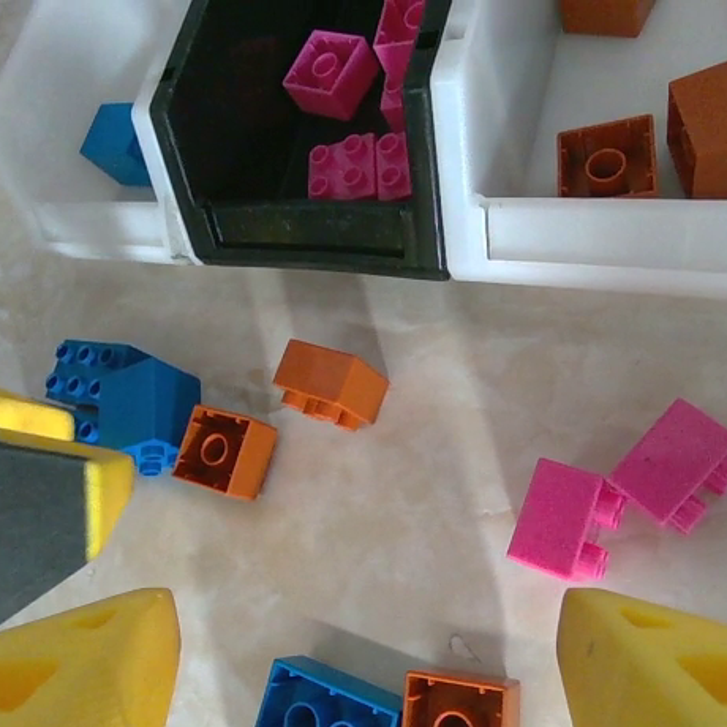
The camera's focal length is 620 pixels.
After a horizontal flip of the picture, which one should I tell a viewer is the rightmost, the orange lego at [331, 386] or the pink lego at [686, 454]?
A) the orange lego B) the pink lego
A) the orange lego
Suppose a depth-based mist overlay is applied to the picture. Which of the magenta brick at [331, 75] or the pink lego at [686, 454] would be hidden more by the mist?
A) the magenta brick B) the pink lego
A) the magenta brick
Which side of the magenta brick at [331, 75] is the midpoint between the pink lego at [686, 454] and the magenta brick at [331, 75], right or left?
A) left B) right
B) right
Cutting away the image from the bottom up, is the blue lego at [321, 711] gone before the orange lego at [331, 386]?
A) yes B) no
A) yes
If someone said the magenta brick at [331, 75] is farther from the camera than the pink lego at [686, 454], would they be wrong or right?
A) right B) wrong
A) right
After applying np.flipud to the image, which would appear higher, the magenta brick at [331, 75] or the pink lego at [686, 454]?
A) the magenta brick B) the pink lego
B) the pink lego
